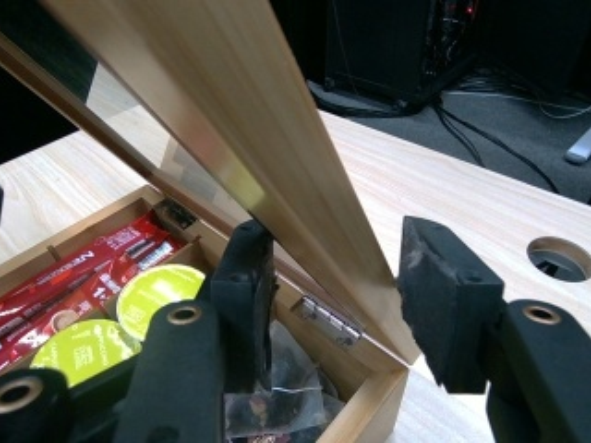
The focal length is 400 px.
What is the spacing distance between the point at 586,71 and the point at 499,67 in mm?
346

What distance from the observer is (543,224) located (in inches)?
13.96

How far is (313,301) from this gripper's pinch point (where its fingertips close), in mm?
111

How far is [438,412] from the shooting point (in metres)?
0.24

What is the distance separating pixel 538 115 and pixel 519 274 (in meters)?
1.73

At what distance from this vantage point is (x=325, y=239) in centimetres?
7.9

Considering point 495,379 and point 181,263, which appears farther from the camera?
point 181,263

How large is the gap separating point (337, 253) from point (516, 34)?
6.468 feet

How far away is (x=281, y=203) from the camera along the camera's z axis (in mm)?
66

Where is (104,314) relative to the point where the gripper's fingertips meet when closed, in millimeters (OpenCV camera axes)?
(-117, 45, 112)

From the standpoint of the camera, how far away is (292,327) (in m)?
0.22

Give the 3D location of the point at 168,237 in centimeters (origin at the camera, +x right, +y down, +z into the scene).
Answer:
(-8.3, 1.0, 26.7)

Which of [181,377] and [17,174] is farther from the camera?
[17,174]

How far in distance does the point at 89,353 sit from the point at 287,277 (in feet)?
0.36

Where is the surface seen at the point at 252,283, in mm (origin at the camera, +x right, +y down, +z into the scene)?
(-8, 11, 71)

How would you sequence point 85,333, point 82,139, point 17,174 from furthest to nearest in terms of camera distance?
point 82,139 → point 17,174 → point 85,333

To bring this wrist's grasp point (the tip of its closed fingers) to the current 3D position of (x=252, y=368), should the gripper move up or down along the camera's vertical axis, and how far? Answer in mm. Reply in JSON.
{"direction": "down", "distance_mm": 20}

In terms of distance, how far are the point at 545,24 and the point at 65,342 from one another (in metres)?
1.83

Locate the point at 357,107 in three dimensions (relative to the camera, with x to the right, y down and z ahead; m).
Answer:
(0.277, -0.508, 1.789)

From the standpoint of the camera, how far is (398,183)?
41.0cm

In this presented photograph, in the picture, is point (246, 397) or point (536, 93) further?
point (536, 93)

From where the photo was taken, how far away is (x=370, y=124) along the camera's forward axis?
1736 mm

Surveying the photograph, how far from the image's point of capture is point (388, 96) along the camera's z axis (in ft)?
5.79

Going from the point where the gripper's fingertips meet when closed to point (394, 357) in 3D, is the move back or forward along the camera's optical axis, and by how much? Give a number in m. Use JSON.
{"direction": "forward", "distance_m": 0.076}

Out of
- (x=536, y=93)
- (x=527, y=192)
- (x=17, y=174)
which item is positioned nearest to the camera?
(x=527, y=192)

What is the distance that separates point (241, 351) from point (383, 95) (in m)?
1.84

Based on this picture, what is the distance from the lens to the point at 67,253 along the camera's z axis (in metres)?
0.27
